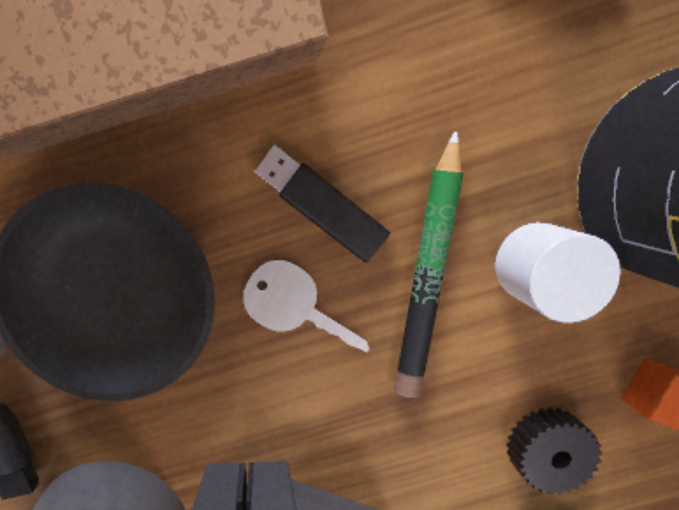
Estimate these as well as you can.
What is the fingertip distance to the pen? Reply in plain English.
Answer: Measured from the fingertips, the pen is 10.9 centimeters away.
What is the fingertip distance to the plug at <322, 204>? Reply in plain English.
Answer: Measured from the fingertips, the plug at <322, 204> is 10.6 centimeters away.
What is the fingertip distance to the plug at <4, 451>? Reply in plain English.
Answer: Measured from the fingertips, the plug at <4, 451> is 12.6 centimeters away.
What is the fingertip distance to the key? Reply in plain English.
Answer: Measured from the fingertips, the key is 9.0 centimeters away.
What is the fingertip distance to the cylinder at <558, 271>? Reply in plain English.
Answer: Measured from the fingertips, the cylinder at <558, 271> is 12.5 centimeters away.
What is the fingertip distance to the bowl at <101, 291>? Reply in plain English.
Answer: Measured from the fingertips, the bowl is 10.8 centimeters away.
